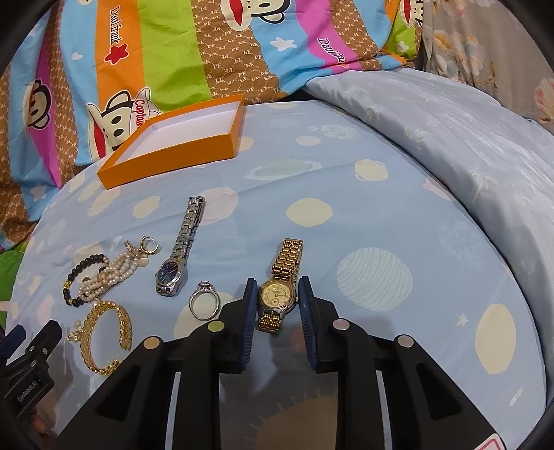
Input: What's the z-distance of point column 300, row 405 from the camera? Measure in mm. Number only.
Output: 82
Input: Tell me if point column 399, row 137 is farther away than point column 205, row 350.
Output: Yep
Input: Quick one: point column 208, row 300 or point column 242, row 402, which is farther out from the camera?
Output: point column 208, row 300
